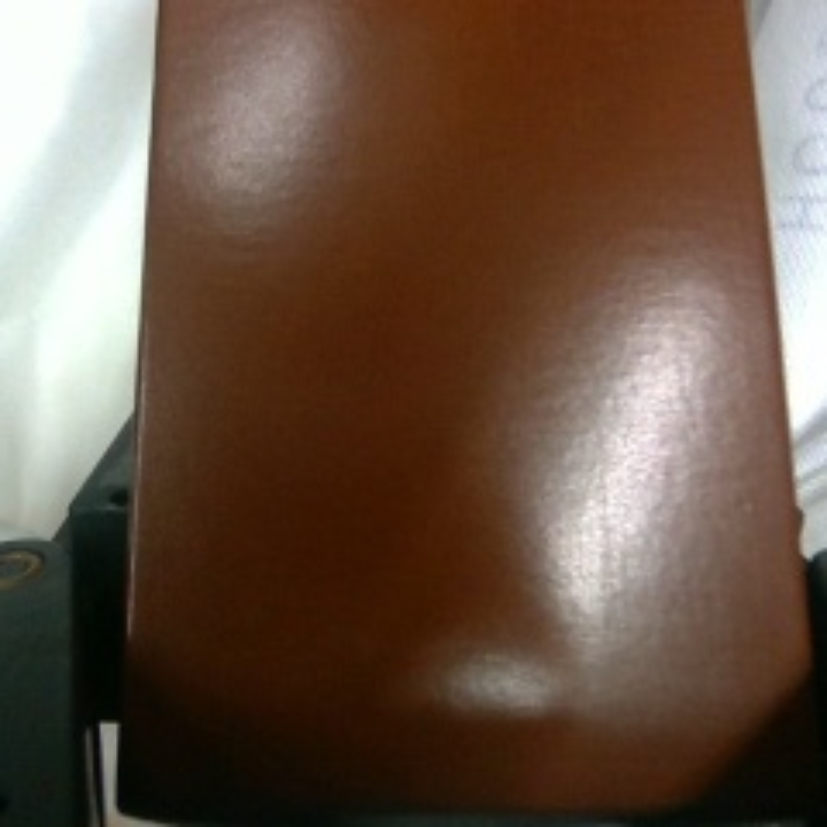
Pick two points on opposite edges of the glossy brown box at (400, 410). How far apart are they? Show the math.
Real span ≈ 6.2 cm
Edge pixels: (139, 410), (783, 410)
Apparent span = 783 - 139 = 644 px
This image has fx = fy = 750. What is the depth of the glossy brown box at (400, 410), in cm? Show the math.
Distance = focal length * real span / apparent span = 750 * 6.2 / 644 = 7.2 cm
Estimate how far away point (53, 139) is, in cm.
20.4
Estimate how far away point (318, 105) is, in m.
0.078
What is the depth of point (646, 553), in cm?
6.9
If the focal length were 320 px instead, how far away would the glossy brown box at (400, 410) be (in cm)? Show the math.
Distance = focal length * real span / apparent span = 320 * 6.2 / 644 = 3.1 cm
